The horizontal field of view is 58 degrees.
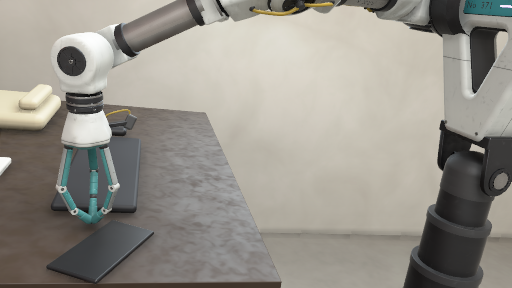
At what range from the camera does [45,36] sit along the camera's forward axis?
2.03m

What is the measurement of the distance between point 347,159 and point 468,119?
1.71 meters

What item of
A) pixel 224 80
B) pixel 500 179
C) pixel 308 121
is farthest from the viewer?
pixel 308 121

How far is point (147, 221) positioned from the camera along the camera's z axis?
89.1 centimetres

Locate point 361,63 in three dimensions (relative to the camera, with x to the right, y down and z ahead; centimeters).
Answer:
(54.8, -41.8, 238.2)

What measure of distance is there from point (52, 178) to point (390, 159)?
199.0 centimetres

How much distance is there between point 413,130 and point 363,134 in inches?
11.85

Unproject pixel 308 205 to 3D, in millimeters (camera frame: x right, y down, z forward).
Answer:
(295, 346, 2576)

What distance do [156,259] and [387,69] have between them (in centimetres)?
195.6

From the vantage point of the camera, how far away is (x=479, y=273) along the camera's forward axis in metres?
0.92

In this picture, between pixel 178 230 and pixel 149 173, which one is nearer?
pixel 178 230

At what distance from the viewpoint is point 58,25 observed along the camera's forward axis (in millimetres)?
2024

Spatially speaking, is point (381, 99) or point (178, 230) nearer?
point (178, 230)

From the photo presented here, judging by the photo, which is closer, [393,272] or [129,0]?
[129,0]

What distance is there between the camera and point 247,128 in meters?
2.36

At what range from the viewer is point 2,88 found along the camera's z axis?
205.5cm

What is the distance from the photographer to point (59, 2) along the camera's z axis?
6.552ft

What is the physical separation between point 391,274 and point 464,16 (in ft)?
5.77

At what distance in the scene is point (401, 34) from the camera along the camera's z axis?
237.9cm

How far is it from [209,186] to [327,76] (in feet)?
4.67

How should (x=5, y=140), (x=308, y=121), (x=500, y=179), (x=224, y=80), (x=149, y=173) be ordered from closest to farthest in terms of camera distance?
(x=500, y=179), (x=149, y=173), (x=5, y=140), (x=224, y=80), (x=308, y=121)

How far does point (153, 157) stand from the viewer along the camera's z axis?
124.2cm

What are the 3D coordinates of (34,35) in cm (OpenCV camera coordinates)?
(-97.4, -47.7, 201.6)
